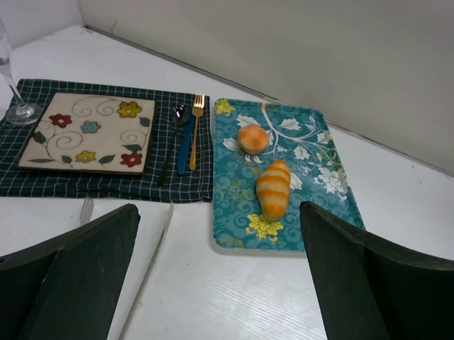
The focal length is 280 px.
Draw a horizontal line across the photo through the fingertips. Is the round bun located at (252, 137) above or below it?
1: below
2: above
2: above
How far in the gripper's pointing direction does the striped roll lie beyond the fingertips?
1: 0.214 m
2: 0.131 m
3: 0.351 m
1: 0.214 m
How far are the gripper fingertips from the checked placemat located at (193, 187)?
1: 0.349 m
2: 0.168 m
1: 0.349 m
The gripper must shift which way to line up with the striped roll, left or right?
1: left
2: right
2: right
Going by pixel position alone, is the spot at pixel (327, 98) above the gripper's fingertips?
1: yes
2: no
1: yes
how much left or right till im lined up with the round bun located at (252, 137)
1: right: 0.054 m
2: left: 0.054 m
1: right: 0.054 m
